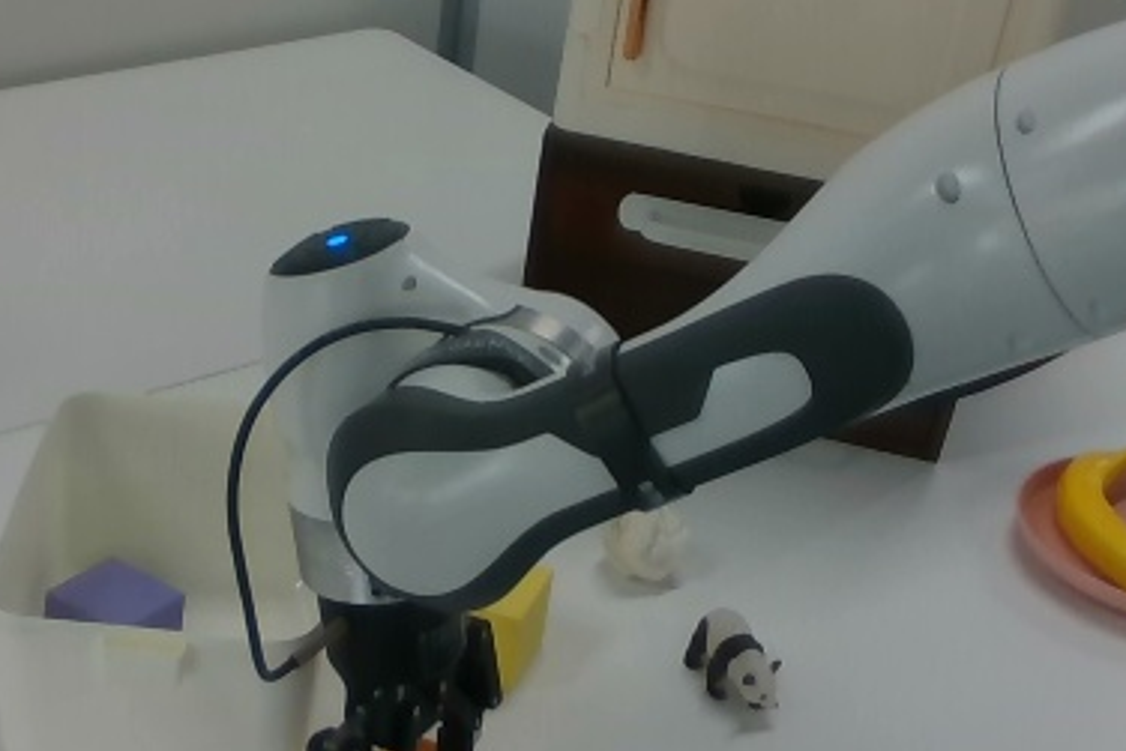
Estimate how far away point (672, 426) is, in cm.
69.5
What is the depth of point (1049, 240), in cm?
64.7
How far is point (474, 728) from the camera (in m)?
1.019
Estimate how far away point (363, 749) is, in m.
0.975
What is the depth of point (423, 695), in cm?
97.0
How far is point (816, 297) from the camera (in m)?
0.665
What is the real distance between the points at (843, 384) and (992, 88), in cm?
12.2
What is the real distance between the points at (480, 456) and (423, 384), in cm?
5.6
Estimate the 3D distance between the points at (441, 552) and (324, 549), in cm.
15.5
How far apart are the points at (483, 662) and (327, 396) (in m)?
0.235
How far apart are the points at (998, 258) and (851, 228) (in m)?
0.053
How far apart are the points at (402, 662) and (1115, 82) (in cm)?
44.6
